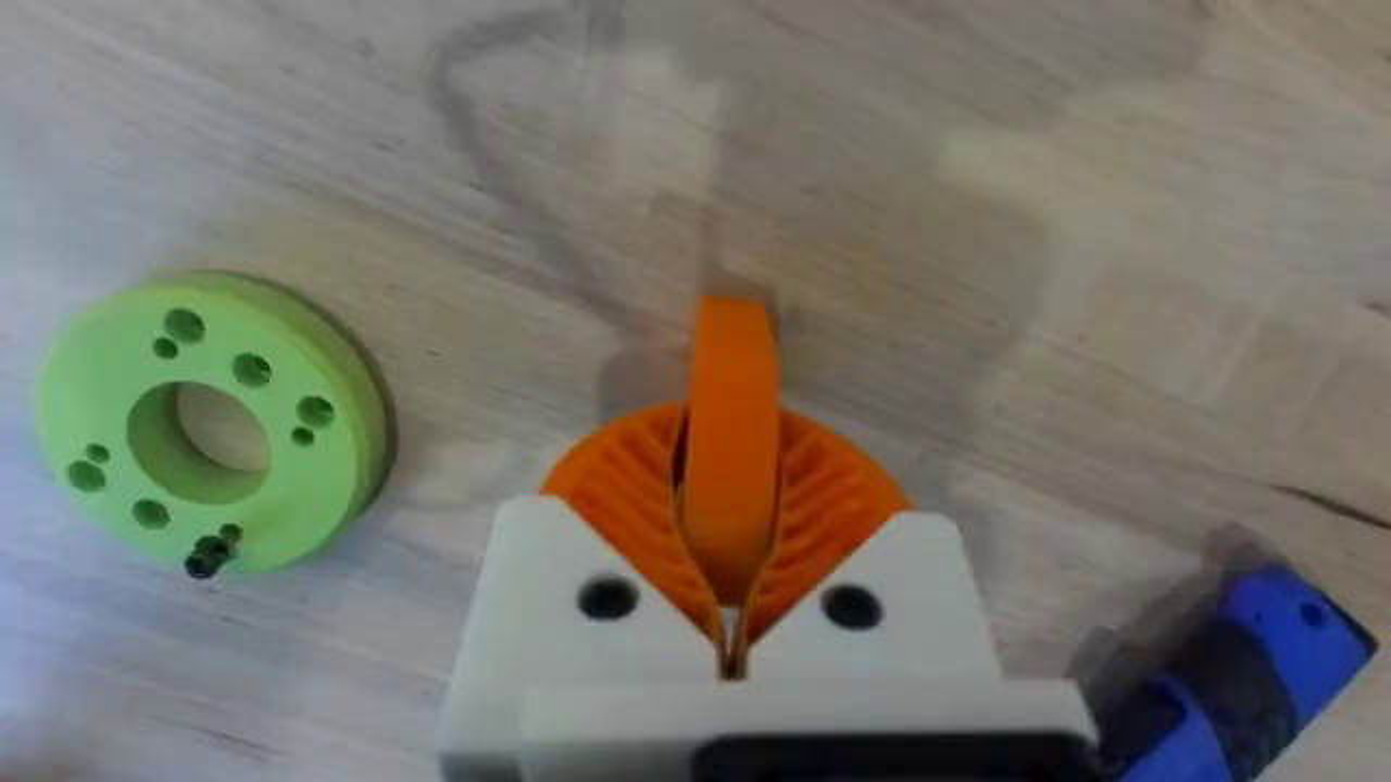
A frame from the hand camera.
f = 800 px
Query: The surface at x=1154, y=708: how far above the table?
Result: 2.8 cm
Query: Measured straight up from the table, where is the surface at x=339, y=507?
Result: 1.9 cm
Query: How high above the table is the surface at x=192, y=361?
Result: 1.9 cm
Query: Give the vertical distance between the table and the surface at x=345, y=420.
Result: 1.9 cm
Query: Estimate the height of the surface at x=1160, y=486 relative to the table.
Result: 0.0 cm
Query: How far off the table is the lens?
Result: 22.2 cm
